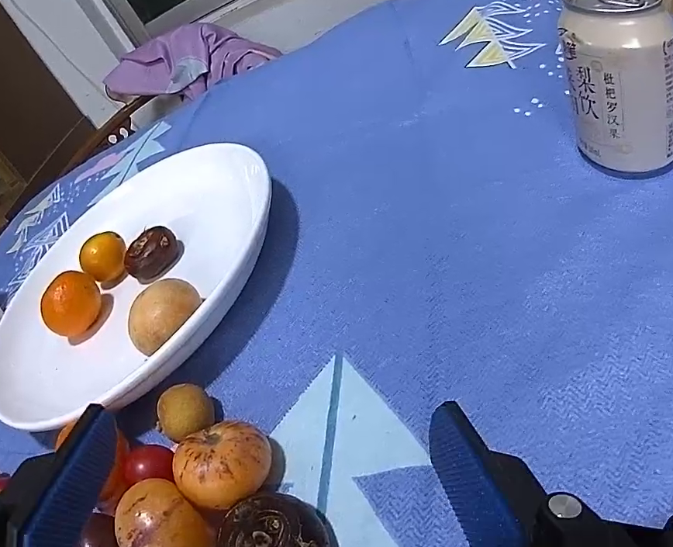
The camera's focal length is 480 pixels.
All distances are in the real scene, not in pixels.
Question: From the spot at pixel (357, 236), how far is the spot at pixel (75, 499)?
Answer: 8.4 inches

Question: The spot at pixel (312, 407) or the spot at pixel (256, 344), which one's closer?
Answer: the spot at pixel (312, 407)

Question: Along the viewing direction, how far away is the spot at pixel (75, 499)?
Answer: 3.1 inches

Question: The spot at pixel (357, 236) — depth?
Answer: 10.7 inches

